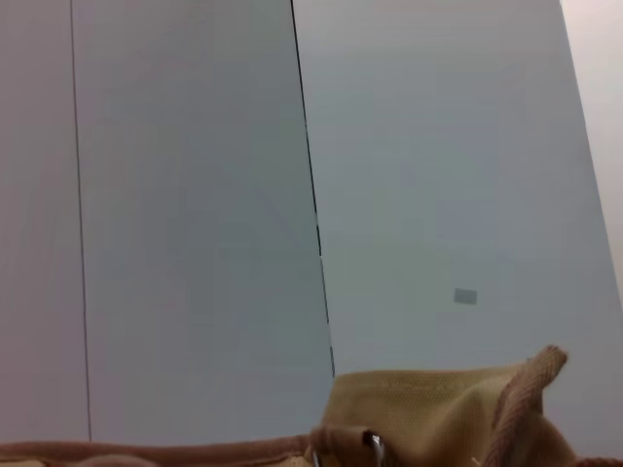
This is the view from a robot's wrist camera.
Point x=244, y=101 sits 75.9cm from the camera.
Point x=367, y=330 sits 80.7cm from the camera.
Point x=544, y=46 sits 76.4cm from the camera.
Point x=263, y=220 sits 74.9cm from the camera.
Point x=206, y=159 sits 68.4cm from the camera.
